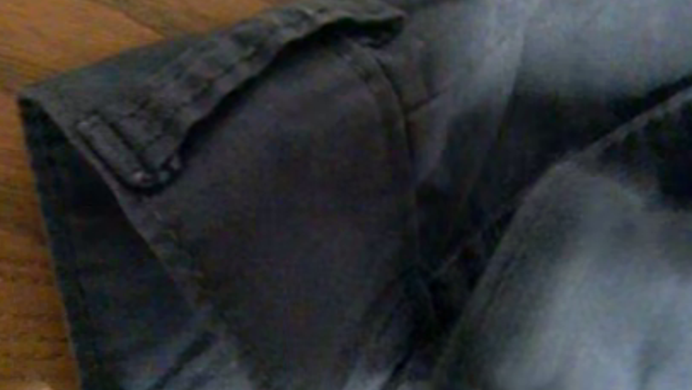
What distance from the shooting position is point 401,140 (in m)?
0.108

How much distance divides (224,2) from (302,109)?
0.021 m

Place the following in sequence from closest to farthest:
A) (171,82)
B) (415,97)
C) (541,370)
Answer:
1. (171,82)
2. (415,97)
3. (541,370)

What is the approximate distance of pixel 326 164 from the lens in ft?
0.327

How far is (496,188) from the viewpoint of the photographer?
4.90 inches

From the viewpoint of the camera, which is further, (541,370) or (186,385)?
(541,370)

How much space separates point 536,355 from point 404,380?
39mm

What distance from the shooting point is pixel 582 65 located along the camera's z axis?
0.440ft

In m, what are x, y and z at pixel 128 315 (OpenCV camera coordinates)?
(-0.035, 0.020, 0.086)

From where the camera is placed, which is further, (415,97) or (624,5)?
(624,5)

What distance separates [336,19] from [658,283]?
0.392 ft

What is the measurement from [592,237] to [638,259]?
0.021 m

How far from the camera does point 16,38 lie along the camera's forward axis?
7.6 centimetres

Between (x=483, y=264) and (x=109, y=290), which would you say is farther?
(x=483, y=264)

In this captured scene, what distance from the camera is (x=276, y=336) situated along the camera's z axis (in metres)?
0.098

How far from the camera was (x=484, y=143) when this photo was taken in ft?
0.397

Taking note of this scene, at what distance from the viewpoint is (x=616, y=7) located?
0.137 m

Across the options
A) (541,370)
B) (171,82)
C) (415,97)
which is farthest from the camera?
(541,370)

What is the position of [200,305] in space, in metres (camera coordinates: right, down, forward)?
(-0.025, 0.019, 0.090)

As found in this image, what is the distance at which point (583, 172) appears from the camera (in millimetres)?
139

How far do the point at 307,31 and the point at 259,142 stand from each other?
0.066 ft

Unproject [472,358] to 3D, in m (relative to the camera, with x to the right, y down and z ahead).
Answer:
(0.028, 0.037, 0.125)

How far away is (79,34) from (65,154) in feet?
0.058
